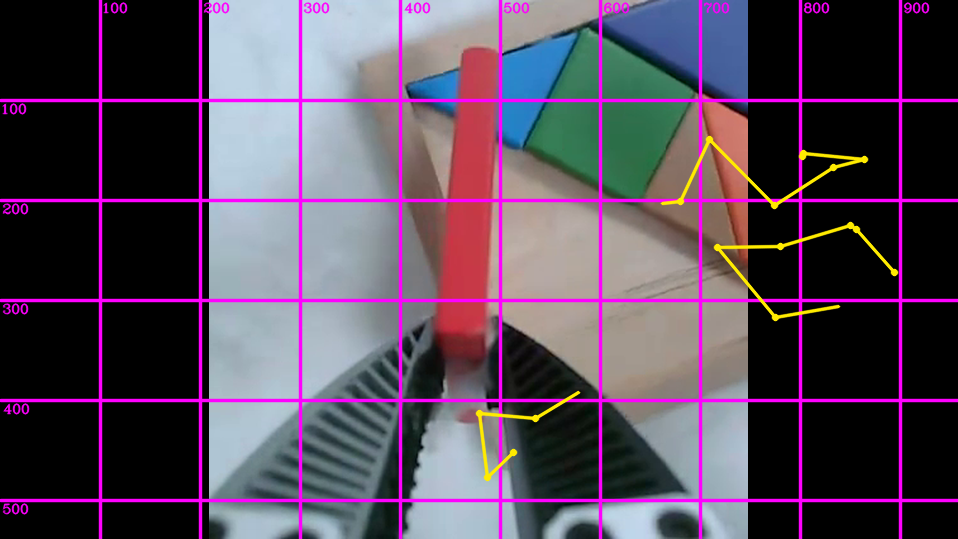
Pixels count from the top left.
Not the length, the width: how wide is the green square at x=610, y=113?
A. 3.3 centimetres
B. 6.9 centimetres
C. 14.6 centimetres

A

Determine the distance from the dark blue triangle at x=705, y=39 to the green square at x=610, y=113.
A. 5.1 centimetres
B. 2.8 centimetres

B

